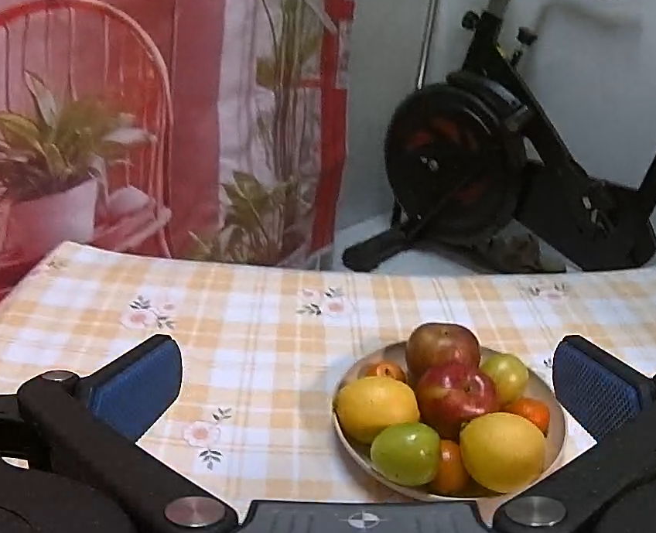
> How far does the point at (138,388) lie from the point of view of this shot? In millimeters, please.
Estimated at 122mm.
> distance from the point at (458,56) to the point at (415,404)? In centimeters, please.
Around 157.1cm.
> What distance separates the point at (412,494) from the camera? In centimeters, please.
It's roughly 38.7cm from the lens.
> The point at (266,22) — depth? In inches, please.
The depth is 36.5in.
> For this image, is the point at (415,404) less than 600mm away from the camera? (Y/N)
Y
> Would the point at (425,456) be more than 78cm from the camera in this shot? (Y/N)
N
